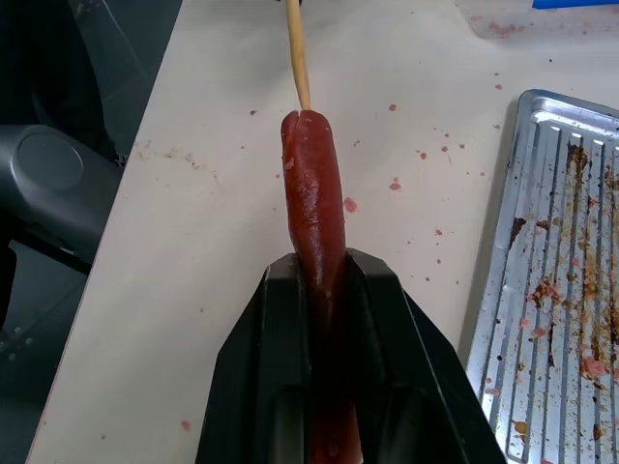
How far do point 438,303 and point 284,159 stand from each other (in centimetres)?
10.8

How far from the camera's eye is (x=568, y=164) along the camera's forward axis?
0.682 ft

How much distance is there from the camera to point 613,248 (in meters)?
0.18

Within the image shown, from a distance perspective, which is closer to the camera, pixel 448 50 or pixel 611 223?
pixel 611 223

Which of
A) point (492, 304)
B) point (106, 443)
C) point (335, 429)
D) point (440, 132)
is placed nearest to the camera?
point (335, 429)

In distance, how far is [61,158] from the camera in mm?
369

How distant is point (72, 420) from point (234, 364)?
0.11 metres

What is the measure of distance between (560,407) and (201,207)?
0.18 meters

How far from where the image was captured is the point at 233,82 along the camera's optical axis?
230 millimetres

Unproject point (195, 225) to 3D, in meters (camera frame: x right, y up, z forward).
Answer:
(-0.051, 0.003, 0.181)

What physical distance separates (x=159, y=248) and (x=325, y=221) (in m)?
0.11

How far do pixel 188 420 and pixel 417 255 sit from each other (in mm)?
118

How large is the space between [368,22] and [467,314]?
0.21 m

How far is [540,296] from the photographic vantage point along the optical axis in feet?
0.57

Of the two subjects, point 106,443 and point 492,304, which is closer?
point 106,443

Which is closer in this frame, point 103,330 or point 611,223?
point 103,330

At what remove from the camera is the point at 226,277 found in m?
0.17

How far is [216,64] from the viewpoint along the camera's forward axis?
23.8cm

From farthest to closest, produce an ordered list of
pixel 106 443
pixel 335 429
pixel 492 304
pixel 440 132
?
pixel 440 132, pixel 492 304, pixel 106 443, pixel 335 429

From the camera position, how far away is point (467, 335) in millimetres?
160

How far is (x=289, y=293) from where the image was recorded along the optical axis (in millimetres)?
71

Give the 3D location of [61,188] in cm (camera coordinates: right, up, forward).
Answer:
(-23.1, 4.2, 36.1)

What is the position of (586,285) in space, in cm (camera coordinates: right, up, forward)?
(13.3, -2.5, 17.5)
